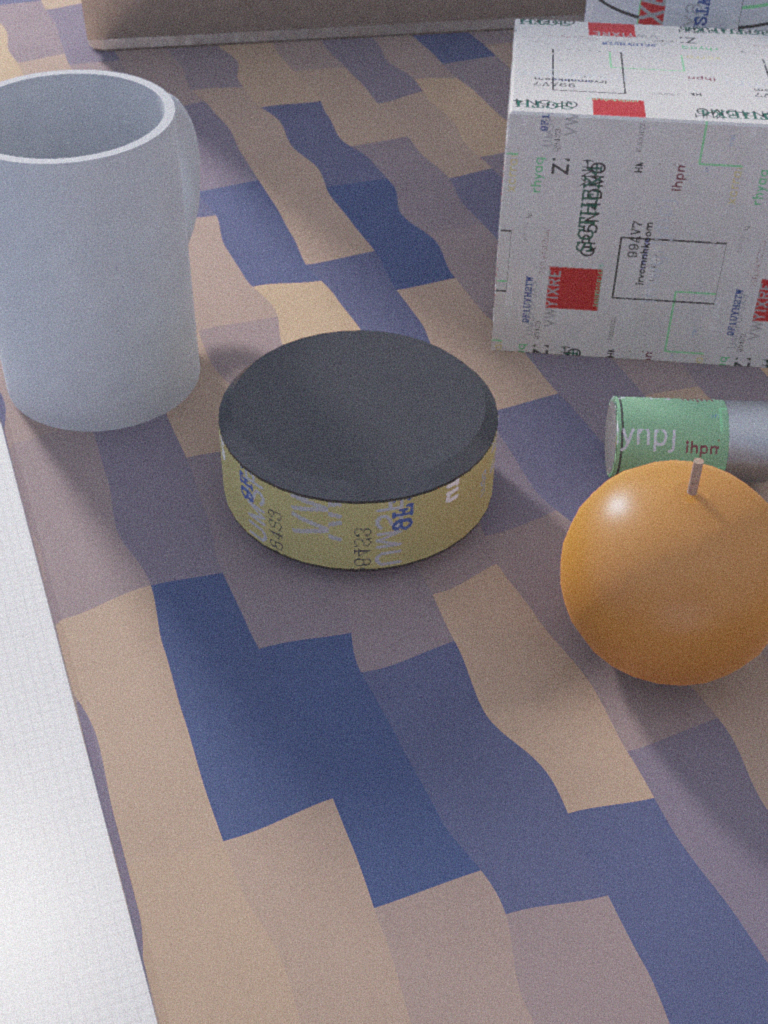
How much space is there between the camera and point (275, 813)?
1.053 ft

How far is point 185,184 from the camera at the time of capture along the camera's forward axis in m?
0.47

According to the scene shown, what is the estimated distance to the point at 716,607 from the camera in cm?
31.9

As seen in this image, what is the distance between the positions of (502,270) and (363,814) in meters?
0.21

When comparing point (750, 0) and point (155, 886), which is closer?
point (155, 886)

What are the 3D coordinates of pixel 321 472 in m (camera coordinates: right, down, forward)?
(-0.018, -0.011, 0.366)

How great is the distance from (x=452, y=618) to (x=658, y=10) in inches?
10.37

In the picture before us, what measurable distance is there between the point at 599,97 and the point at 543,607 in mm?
172

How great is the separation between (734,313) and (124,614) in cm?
23.6

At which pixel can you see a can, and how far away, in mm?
(358, 450), 374 mm

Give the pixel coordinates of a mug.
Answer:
(96, 248)

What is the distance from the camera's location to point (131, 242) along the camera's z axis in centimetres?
39.8

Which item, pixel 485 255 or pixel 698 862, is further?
pixel 485 255

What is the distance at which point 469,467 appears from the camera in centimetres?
37.5

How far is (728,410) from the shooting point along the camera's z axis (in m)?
0.41

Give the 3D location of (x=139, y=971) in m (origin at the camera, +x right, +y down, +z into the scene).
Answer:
(-0.226, 0.425, 1.202)

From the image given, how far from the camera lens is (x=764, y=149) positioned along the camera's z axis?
0.41 metres

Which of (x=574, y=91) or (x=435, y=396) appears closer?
(x=435, y=396)

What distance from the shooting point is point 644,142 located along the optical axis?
41.8cm
